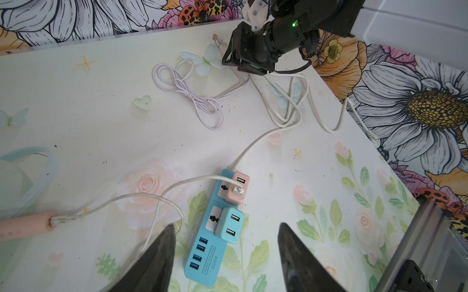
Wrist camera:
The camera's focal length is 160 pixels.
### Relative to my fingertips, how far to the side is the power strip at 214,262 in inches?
0.9 inches left.

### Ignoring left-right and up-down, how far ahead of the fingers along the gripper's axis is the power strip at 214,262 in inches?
About 3.1 inches.

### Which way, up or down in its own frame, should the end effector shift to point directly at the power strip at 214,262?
Down.

